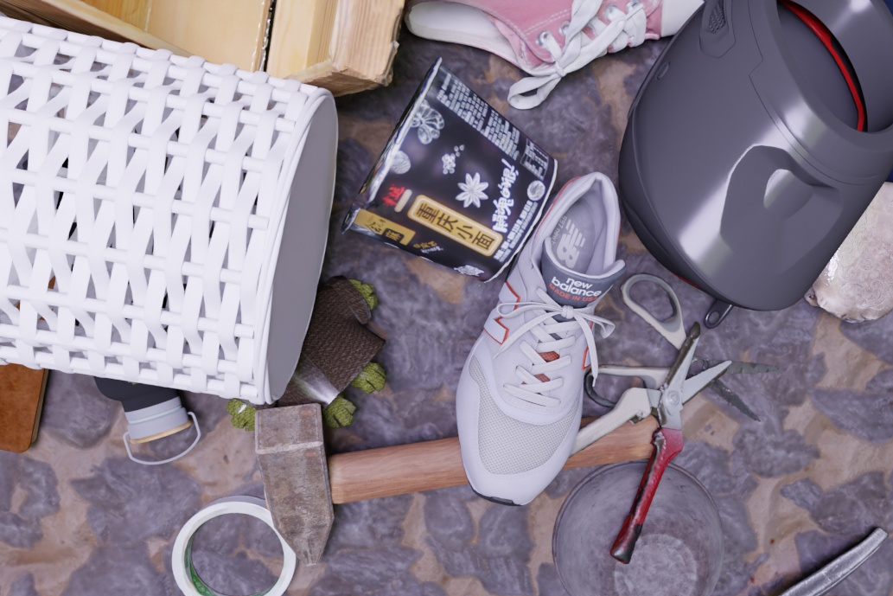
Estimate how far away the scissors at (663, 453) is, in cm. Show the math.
Opposite edges: (728, 360), (624, 563)
Real size across the line of sight ≈ 17.3 cm
Size in the image = √((728 − 624)² + (563 − 360)²) = 228 px
Focal length ≈ 790 px
Depth = focal length × real size ÷ size in the image = 790 × 17.3 ÷ 228 = 59.9 cm
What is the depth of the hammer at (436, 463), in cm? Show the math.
Opposite edges: (256, 456), (650, 456)
Real size across the line of sight ≈ 30.1 cm
Size in the image = 650 − 256 = 394 px
Depth = focal length × real size ÷ size in the image = 790 × 30.1 ÷ 394 = 60.4 cm
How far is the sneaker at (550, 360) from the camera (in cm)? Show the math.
Opposite edges: (596, 173), (487, 499)
Real size across the line of sight ≈ 23.2 cm
Size in the image = √((596 − 487)² + (499 − 173)²) = 344 px
Depth = focal length × real size ÷ size in the image = 790 × 23.2 ÷ 344 = 53.3 cm
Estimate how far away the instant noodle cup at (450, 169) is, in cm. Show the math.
Opposite edges: (442, 60), (345, 229)
Real size across the line of sight ≈ 13.8 cm
Size in the image = √((442 − 345)² + (229 − 60)²) = 195 px
Depth = focal length × real size ÷ size in the image = 790 × 13.8 ÷ 195 = 55.9 cm
